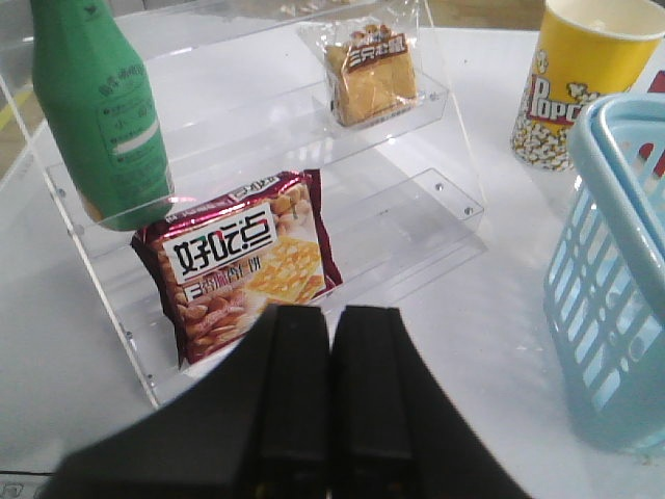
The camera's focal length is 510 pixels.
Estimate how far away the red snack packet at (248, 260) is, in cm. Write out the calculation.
Real size ≈ 13.7 cm
Edges: (161, 298), (324, 228)
Apparent size = √((324 − 161)² + (298 − 228)²) = 177 px
Distance from the camera = focal length × real size ÷ apparent size = 510 × 13.7 ÷ 177 = 39.5 cm
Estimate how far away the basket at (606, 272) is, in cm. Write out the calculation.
Real size ≈ 25.4 cm
Edges: (604, 97), (604, 447)
Apparent size = 447 − 97 = 350 px
Distance from the camera = focal length × real size ÷ apparent size = 510 × 25.4 ÷ 350 = 37.0 cm
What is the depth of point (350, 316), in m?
0.107
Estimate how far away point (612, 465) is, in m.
0.373
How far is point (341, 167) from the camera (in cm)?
59.9
